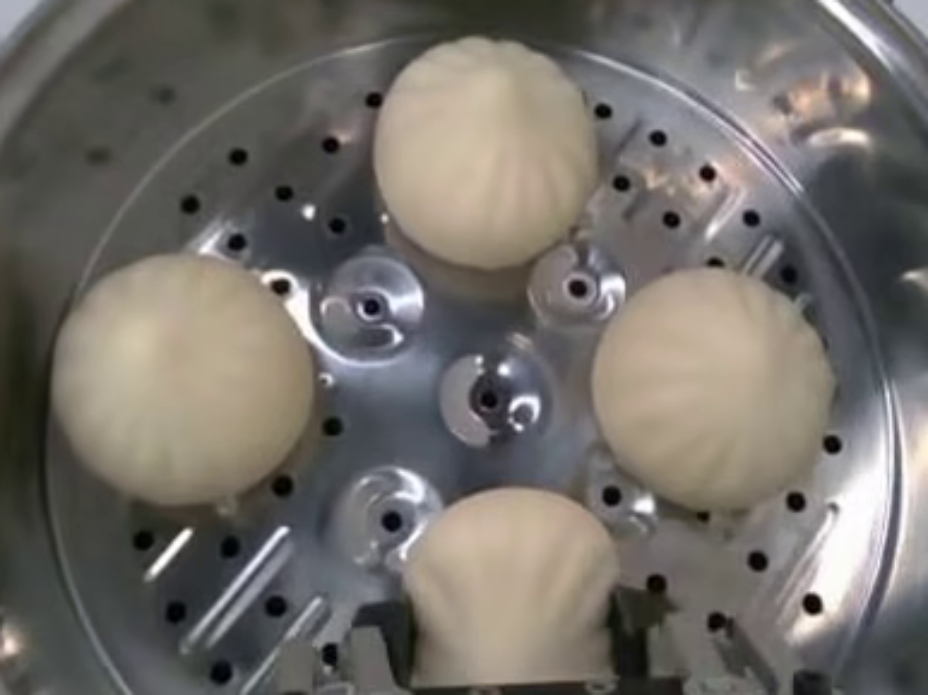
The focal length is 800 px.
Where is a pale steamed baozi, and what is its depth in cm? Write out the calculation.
Pixel: (715, 381)
Endpoints: (600, 349), (822, 429)
Apparent size = sqrt((822 - 600)^2 + (429 - 349)^2) = 236 px
True size: about 7.0 cm
Depth = focal length * true size / apparent size = 800 * 7.0 / 236 = 23.7 cm
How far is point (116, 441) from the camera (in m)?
0.22
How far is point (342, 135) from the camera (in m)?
0.28
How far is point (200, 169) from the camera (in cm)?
27.4
